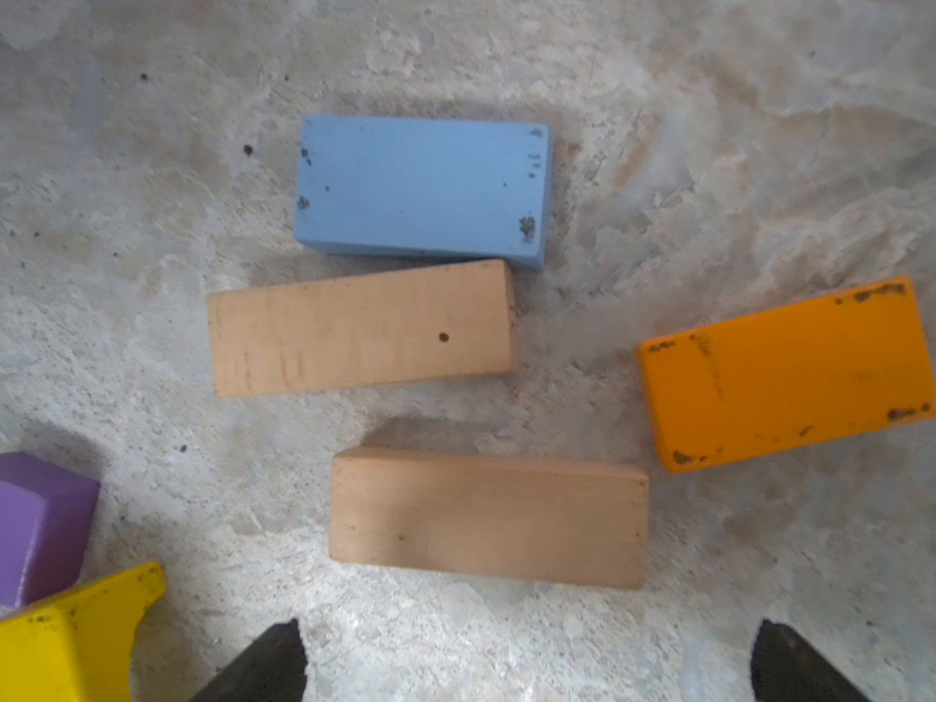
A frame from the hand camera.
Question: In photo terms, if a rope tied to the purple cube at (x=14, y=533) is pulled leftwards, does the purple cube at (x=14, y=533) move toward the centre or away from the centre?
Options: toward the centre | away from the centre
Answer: away from the centre

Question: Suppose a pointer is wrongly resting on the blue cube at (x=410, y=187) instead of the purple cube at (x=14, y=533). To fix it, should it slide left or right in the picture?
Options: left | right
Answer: left

